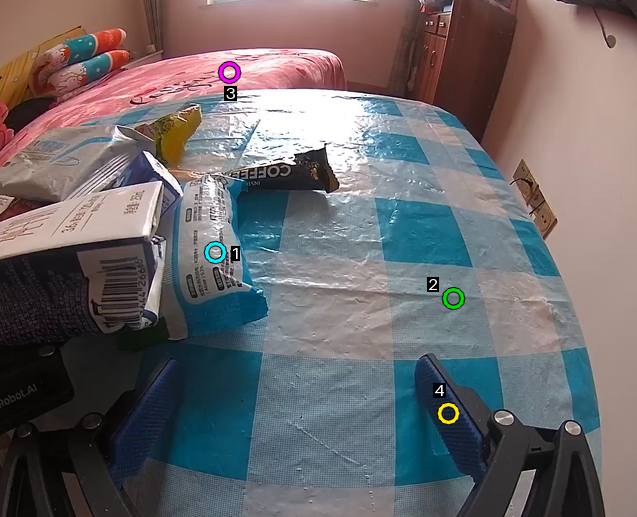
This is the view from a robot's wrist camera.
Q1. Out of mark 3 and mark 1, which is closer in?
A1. The nearer one is mark 1.

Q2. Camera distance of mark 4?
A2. Roughly 7.7 cm.

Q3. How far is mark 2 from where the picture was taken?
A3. Roughly 13.9 cm from the viewpoint.

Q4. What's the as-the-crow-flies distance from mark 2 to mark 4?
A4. 7.4 cm or so.

